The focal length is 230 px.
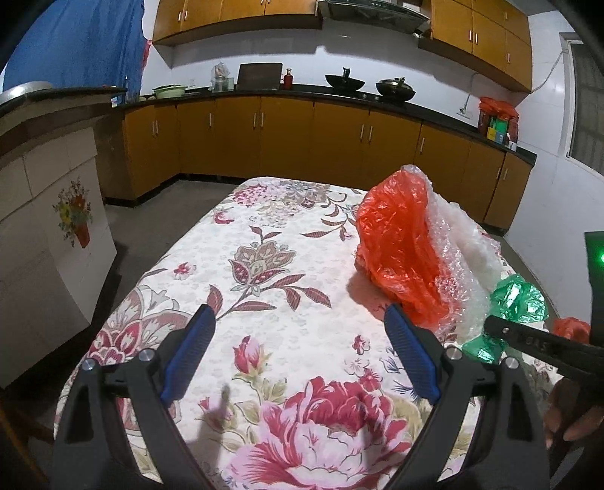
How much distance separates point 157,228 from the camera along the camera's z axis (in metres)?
1.201

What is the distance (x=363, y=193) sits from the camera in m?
0.458

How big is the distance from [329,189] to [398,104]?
156.6cm

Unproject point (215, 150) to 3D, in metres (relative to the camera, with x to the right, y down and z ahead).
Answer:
(-0.667, -0.752, 1.631)

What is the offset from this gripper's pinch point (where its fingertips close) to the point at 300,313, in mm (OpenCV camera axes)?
(0, 27, 76)

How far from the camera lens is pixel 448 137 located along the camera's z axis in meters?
1.267

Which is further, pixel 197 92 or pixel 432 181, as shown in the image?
pixel 197 92

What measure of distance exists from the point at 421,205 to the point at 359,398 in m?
0.163

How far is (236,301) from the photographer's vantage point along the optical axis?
0.688 ft

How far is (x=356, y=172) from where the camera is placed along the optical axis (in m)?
1.562

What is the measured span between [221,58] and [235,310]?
8.169ft

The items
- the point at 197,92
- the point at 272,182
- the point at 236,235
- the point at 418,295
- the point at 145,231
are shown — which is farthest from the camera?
the point at 197,92

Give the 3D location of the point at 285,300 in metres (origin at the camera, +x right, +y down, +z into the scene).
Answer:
(-0.014, 0.052, 0.218)

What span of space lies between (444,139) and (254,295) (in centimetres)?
170.8

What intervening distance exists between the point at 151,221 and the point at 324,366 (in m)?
1.495

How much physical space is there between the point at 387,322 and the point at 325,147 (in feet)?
5.181

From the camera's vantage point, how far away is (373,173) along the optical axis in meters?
1.542

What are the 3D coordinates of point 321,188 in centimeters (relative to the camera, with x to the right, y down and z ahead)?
(4.1, -11.5, 45.5)

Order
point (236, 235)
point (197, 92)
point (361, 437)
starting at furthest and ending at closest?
point (197, 92) → point (236, 235) → point (361, 437)

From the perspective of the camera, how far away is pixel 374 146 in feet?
4.704

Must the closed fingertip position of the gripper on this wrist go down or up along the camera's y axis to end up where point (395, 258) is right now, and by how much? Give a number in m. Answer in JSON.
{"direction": "up", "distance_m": 0.024}

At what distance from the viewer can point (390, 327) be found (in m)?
0.103

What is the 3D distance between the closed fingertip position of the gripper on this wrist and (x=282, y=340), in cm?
6.8

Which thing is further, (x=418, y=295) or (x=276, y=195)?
(x=276, y=195)

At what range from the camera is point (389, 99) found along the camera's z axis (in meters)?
1.423

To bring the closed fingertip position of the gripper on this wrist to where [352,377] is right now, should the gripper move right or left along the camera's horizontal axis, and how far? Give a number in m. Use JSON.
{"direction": "right", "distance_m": 0.040}

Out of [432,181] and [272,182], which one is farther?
[432,181]
